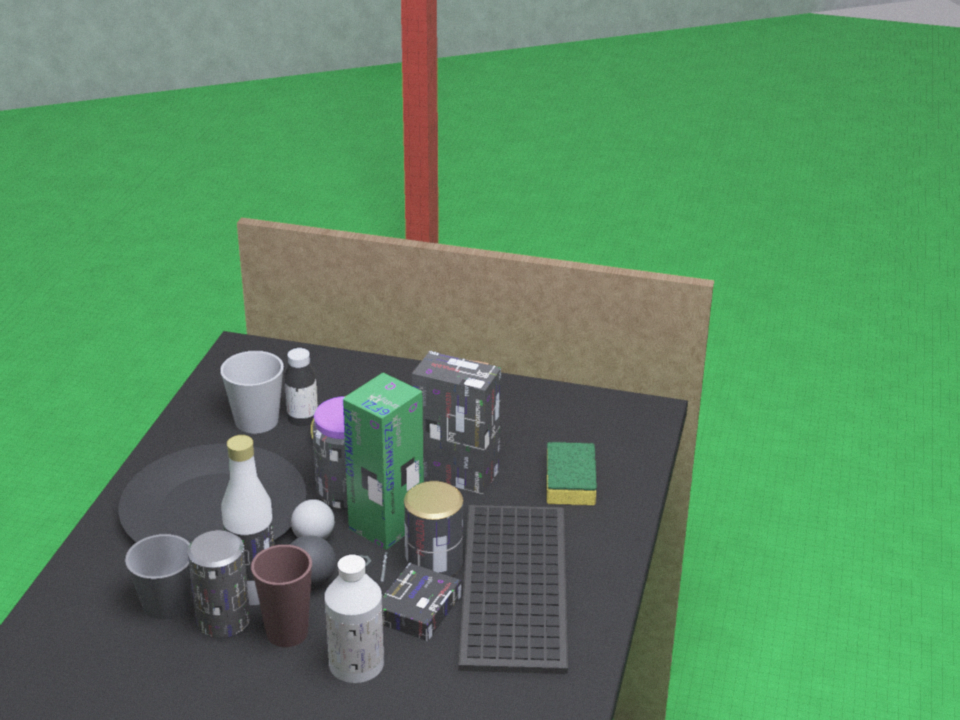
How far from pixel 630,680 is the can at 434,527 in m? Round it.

1.0 metres.

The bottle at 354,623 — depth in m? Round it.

1.7 metres.

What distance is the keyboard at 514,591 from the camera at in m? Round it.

1.9 metres.

